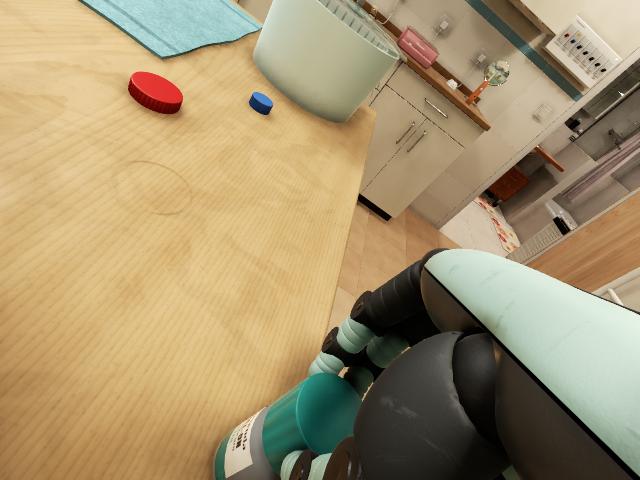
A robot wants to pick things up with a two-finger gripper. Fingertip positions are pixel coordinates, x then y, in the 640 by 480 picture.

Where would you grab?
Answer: [[117, 79], [189, 111]]

